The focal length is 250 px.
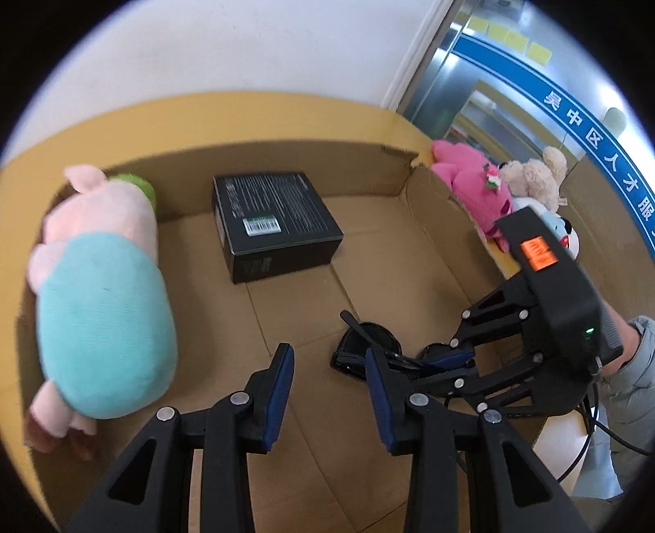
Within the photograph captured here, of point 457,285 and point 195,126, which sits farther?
point 195,126

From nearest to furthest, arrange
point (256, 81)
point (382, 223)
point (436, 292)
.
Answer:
point (436, 292), point (382, 223), point (256, 81)

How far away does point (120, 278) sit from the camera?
9.1 cm

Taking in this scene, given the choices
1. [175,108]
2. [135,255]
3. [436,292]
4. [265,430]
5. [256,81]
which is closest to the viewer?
[265,430]

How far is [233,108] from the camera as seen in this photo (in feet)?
1.320

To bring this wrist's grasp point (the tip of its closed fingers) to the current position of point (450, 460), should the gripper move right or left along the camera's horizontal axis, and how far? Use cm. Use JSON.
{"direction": "right", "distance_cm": 3.1}

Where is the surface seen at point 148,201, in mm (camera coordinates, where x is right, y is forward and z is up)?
(-135, 145, 62)

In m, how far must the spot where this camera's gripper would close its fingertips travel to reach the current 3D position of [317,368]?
0.065

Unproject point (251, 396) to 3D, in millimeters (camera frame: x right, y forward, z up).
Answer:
(-27, 80, -39)

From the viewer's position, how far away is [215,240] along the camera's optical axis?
219mm

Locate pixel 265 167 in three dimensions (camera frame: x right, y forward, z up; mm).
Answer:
(-64, 227, 117)

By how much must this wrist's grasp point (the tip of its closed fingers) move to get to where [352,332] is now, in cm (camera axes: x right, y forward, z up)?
(1.9, 6.9, -0.4)

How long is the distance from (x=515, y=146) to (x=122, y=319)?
0.870 m

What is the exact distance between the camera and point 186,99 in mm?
392

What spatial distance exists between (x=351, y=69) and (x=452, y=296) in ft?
2.318

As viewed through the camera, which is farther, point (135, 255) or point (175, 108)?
point (175, 108)

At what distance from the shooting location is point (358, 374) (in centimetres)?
18.8

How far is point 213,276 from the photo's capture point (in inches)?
7.85

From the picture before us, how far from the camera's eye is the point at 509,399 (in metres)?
0.122

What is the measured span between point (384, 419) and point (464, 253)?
0.274 meters

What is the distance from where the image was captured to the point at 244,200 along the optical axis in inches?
7.82

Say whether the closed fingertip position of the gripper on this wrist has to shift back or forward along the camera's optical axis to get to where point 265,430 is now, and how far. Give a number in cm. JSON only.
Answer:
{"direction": "back", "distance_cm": 6.2}

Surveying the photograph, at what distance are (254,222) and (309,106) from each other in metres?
0.501

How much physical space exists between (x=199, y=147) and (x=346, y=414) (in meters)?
0.253

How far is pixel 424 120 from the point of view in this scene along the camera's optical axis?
0.730 m

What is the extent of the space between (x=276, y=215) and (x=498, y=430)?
0.667 feet
